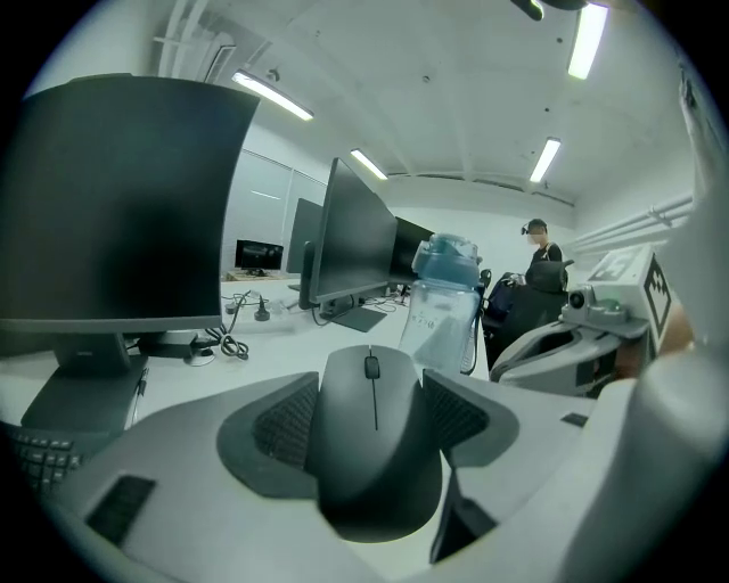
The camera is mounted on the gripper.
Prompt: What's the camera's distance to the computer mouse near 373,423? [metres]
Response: Roughly 0.067 metres.

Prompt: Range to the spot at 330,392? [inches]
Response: It's about 3.2 inches away.

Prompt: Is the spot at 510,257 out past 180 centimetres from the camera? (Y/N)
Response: Y

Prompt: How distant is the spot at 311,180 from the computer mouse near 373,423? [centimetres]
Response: roughly 363.8 centimetres

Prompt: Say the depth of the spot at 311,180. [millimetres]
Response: I'd say 2821 millimetres.

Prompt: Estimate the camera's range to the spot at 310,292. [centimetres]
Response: Roughly 36.3 centimetres from the viewpoint.

